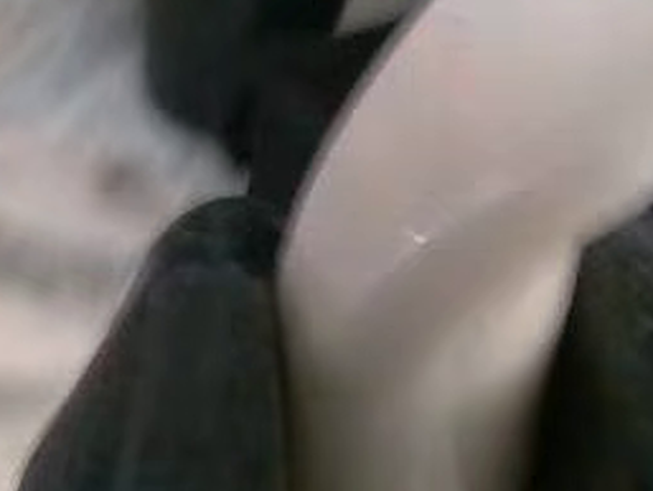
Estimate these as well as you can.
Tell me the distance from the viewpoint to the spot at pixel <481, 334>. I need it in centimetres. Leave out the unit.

6.7

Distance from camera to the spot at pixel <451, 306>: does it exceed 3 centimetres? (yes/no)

Yes

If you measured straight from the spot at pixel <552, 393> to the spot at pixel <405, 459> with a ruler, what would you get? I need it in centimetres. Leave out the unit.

1.1

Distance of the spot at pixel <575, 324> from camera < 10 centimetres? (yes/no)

Yes

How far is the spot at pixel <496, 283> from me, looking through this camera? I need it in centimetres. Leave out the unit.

6.5

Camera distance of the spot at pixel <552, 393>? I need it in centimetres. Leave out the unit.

7.2

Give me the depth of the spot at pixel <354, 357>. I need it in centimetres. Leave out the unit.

6.9

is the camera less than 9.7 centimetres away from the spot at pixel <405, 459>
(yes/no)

Yes

